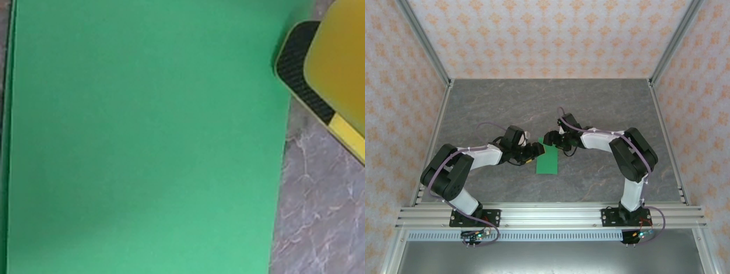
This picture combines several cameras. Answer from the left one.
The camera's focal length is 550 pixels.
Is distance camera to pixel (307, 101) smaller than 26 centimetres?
Yes.
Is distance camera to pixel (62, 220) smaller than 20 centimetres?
Yes.
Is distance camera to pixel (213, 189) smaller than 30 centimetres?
Yes.
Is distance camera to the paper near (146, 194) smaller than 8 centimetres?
No.
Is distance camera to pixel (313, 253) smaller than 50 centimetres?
Yes.
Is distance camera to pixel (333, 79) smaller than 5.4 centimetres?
No.
